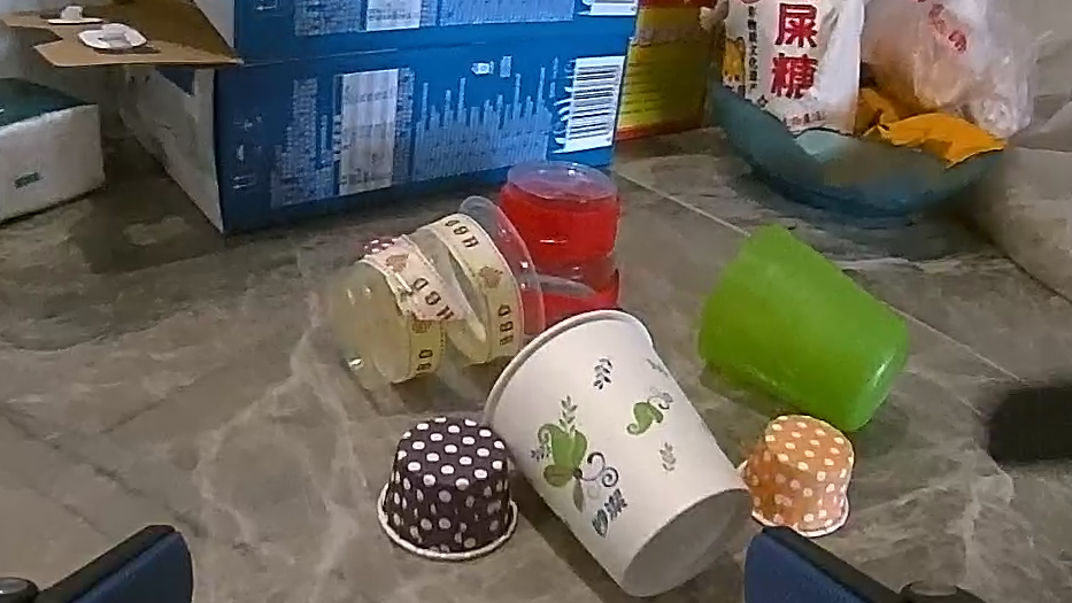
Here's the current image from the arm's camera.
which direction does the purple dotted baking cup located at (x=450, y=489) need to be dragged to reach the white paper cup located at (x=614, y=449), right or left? Right.
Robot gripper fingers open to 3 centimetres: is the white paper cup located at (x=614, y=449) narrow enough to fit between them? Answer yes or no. No.
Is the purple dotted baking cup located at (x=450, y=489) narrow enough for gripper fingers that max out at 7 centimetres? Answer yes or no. Yes.
